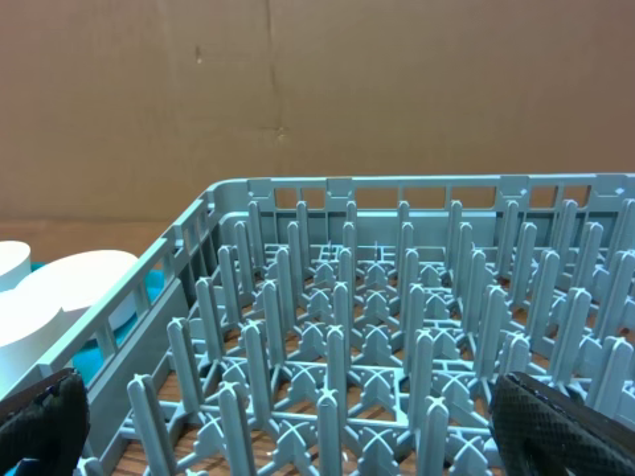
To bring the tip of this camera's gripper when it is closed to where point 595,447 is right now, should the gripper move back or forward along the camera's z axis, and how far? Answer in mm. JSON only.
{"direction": "back", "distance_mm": 27}

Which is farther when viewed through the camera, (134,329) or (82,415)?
(134,329)

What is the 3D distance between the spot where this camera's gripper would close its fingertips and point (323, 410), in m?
0.135

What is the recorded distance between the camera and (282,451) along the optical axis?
27.1cm

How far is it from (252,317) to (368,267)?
5.73 inches

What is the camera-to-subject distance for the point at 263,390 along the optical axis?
292 millimetres

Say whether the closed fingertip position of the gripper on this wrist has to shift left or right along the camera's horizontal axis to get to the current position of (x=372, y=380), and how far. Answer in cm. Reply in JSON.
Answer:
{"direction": "right", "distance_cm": 4.5}

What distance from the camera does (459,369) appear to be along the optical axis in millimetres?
344

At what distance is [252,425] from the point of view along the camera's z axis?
0.986 feet

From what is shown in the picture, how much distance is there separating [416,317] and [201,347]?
18.5cm

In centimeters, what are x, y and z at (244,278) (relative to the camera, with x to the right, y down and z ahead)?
(-7.9, 4.3, 45.5)

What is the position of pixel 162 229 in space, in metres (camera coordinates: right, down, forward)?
(-0.240, -0.013, 0.647)

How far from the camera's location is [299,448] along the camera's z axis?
0.271m

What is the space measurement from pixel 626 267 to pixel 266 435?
293mm

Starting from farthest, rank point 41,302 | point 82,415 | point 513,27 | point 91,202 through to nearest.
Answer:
point 91,202 > point 513,27 > point 41,302 > point 82,415

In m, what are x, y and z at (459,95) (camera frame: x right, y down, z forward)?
(0.179, -0.181, 0.555)

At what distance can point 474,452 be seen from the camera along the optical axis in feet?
0.844

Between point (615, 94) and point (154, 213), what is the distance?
0.656 meters

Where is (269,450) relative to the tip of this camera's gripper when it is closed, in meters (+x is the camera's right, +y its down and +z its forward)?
(-0.027, 0.111, 0.198)

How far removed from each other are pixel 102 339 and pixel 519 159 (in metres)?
0.534

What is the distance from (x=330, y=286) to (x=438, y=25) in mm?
341

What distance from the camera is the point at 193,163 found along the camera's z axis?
2.089 ft

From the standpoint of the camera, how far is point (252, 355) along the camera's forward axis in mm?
279

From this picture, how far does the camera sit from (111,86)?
604mm

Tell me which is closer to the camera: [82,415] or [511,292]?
[82,415]

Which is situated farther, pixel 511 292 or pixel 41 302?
pixel 511 292

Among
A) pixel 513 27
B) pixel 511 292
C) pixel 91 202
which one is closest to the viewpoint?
pixel 511 292
